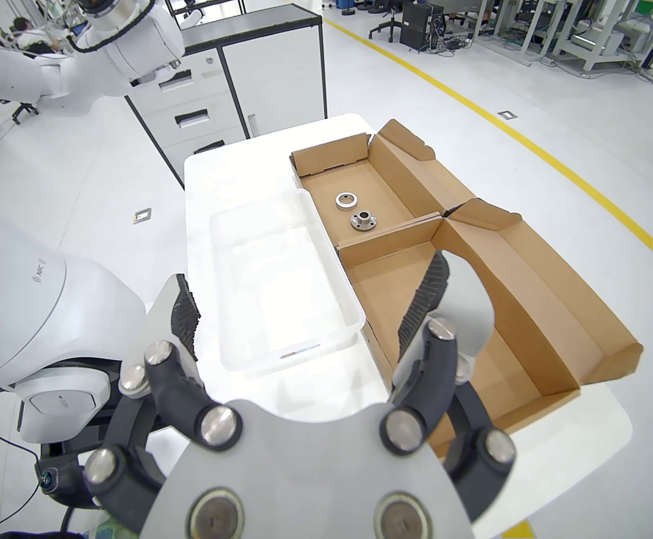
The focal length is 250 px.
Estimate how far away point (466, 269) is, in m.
0.09
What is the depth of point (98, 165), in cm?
201.5
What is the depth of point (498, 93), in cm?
214.7
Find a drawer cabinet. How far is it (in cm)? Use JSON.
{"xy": [205, 116], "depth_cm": 98.1}
